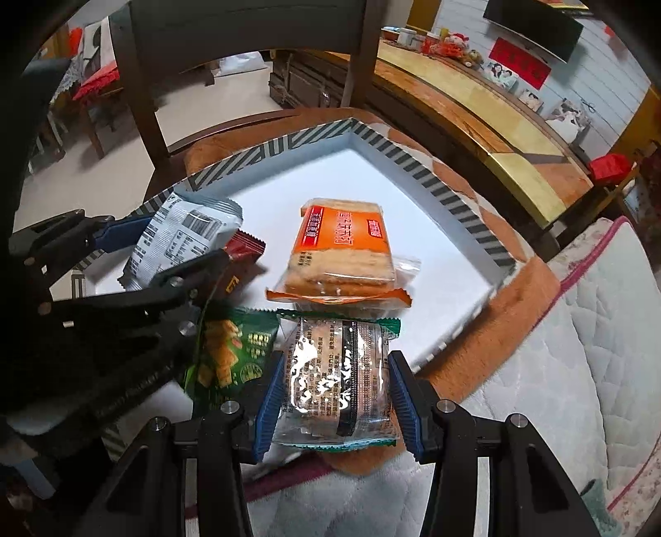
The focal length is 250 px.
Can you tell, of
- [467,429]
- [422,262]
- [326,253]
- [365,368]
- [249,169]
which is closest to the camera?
[467,429]

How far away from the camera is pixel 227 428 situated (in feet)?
0.209

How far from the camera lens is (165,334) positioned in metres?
0.078

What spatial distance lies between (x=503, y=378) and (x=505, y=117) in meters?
0.781

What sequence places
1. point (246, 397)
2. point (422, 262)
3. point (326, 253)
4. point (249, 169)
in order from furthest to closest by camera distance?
1. point (249, 169)
2. point (422, 262)
3. point (326, 253)
4. point (246, 397)

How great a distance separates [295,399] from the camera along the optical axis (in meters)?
0.104

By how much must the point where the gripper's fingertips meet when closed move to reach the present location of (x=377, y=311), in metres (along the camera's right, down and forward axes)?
(0.023, -0.026, 0.005)

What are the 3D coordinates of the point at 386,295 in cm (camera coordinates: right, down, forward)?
(2.7, 0.2, 12.4)

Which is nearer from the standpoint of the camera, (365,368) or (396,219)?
(365,368)

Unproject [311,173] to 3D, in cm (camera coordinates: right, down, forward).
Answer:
(-2.0, -11.5, 22.9)

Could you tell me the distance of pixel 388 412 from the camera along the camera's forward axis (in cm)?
10.5

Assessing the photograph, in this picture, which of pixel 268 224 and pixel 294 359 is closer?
pixel 294 359

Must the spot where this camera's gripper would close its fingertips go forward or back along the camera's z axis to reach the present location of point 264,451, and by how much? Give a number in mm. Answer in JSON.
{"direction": "back", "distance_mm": 63}

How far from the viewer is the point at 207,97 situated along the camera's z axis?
3.726 ft

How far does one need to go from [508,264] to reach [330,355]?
15.7 cm

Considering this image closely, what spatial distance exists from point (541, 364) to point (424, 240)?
0.661ft

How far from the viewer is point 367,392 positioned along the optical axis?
0.351 ft

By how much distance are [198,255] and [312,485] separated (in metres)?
0.178

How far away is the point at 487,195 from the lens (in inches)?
15.42

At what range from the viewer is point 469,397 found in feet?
0.615

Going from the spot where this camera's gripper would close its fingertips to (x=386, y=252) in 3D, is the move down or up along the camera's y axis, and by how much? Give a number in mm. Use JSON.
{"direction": "up", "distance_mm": 58}

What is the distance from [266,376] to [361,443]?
53 millimetres

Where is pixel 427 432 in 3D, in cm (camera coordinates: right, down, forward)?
(2.9, 4.4, 6.6)

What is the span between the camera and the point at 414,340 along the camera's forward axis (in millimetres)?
167

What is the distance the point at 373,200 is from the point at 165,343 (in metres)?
0.198

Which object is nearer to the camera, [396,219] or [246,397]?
[246,397]

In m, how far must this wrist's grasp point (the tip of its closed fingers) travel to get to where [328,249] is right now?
0.059
